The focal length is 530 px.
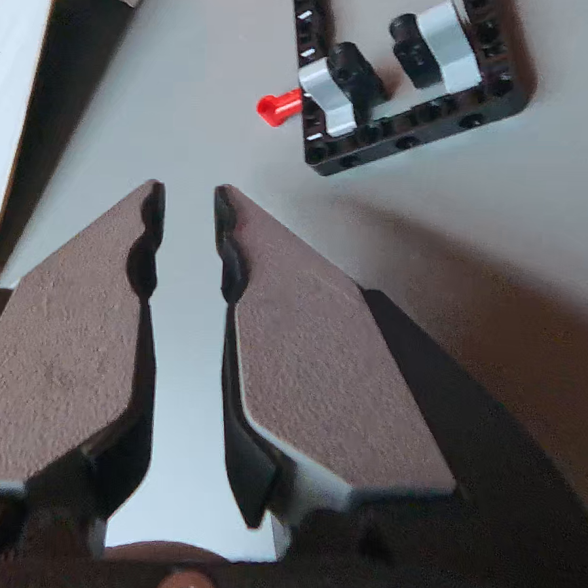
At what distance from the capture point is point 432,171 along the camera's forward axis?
5.70 inches

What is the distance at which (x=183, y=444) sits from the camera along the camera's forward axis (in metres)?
0.163

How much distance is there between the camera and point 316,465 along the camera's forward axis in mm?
71

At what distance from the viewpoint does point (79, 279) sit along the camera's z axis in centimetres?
9.1

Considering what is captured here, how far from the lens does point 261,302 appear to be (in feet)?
0.307

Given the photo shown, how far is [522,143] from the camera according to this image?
0.136 metres
